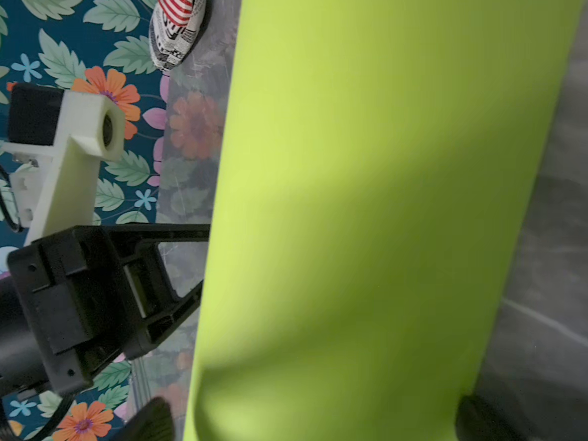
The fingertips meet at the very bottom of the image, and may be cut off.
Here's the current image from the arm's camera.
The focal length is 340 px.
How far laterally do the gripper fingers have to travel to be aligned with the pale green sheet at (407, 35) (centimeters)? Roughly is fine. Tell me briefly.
2 cm to the right, approximately.
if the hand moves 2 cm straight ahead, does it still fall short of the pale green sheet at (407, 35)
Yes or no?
no
